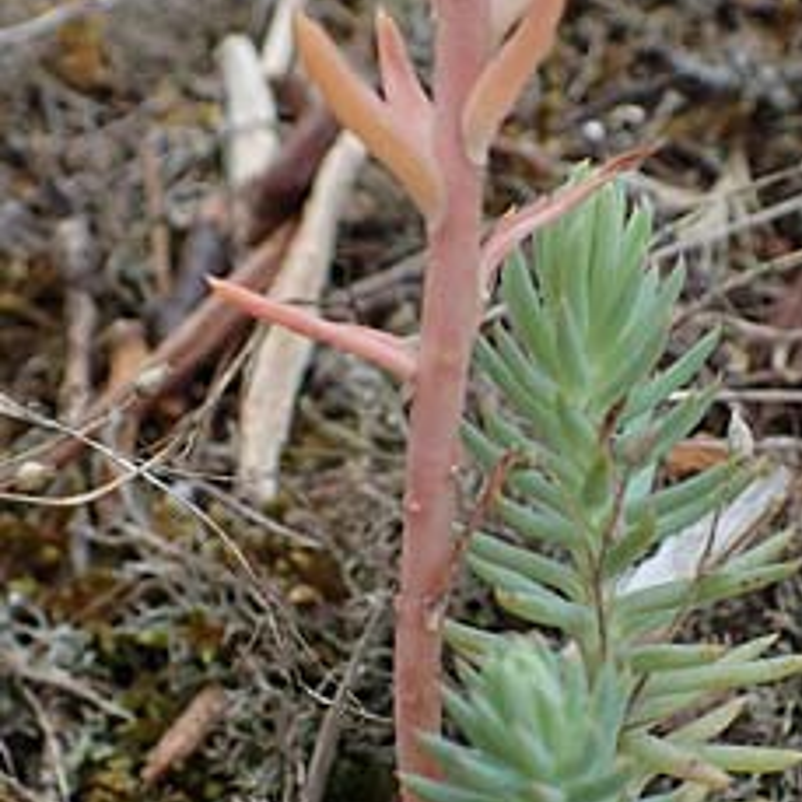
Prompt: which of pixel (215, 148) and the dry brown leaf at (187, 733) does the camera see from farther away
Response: pixel (215, 148)

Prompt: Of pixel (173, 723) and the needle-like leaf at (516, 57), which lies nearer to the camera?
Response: the needle-like leaf at (516, 57)

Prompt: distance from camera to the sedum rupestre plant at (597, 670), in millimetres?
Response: 253 millimetres

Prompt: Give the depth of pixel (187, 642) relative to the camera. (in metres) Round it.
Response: 0.32 metres

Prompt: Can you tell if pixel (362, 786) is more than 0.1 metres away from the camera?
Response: yes

